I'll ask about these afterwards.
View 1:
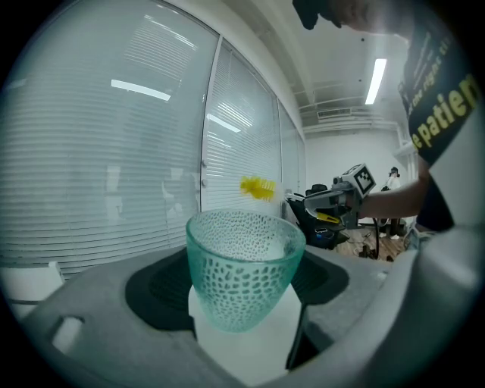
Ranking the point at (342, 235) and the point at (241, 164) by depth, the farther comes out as the point at (342, 235).
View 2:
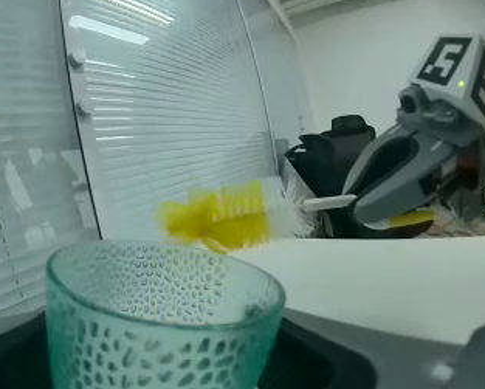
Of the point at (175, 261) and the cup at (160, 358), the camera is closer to the cup at (160, 358).
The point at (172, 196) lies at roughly 0.573 m from the camera.
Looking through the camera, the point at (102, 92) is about 0.382 m away.
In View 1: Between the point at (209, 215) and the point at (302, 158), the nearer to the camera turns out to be the point at (209, 215).
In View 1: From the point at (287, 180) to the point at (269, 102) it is 1.064 m.
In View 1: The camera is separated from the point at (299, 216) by 1.346 m.
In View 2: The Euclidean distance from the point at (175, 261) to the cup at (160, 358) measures 0.059 m.
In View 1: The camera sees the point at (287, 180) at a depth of 1.598 m.
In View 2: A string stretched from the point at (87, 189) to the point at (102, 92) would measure 0.204 m.
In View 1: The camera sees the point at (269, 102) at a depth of 1.133 m.
